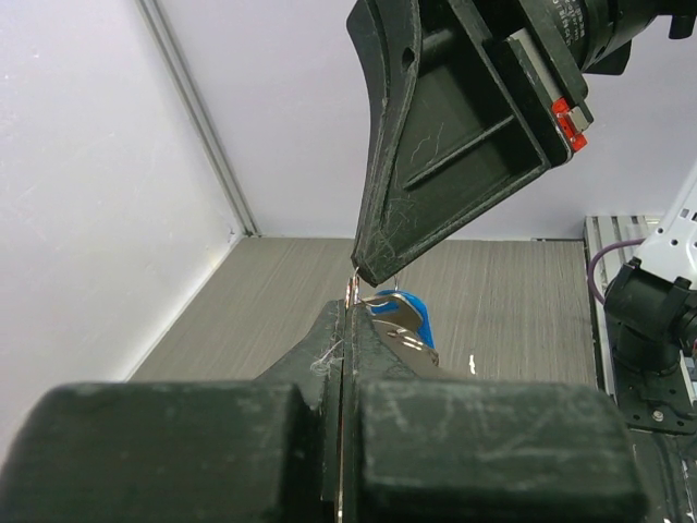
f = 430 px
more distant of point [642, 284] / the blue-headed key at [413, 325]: Point [642, 284].
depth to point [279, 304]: 77.5cm.
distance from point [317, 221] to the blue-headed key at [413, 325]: 81.8cm.
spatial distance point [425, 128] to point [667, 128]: 66.9cm.
